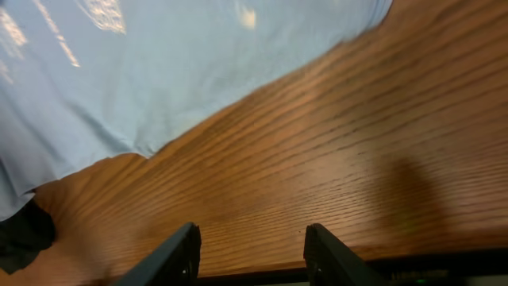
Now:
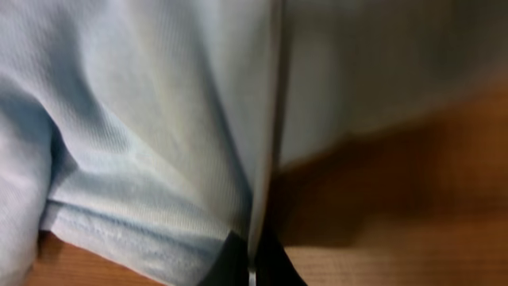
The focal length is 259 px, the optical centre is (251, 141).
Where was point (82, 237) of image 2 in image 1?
[135, 69]
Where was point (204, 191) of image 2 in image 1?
[177, 13]
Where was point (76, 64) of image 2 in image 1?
out of view
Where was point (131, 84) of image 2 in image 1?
out of view
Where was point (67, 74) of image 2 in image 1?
out of view
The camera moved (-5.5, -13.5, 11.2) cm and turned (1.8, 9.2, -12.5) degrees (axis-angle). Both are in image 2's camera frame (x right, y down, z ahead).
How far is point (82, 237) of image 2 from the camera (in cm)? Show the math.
Same point in image 1: (135, 69)
Lens distortion: small
With the camera's turn undone = (135, 69) rotated by (-1.8, -9.2, 12.5) degrees = (102, 42)
Disparity in y = 42 - 237 = -195 px
Pixels from centre = 42 - 141 = -99 px
Depth = (focal length * move down - pixels from centre * move ahead) / disparity = (259 * (-13.5) - (-99) * 11.2) / (-195) = (-3496.5 - (-1108.8)) / (-195) = -2387.7 / (-195) = 12.2 cm
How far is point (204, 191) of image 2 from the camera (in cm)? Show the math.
Same point in image 1: (177, 13)
Lens distortion: small
With the camera's turn undone = (177, 13) rotated by (-1.8, -9.2, 12.5) degrees = (162, -1)
Disparity in y = -1 - 191 = -192 px
Pixels from centre = -1 - 141 = -142 px
Depth = (focal length * move down - pixels from centre * move ahead) / disparity = (259 * (-13.5) - (-142) * 11.2) / (-192) = (-3496.5 - (-1590.4)) / (-192) = -1906.1 / (-192) = 9.9 cm
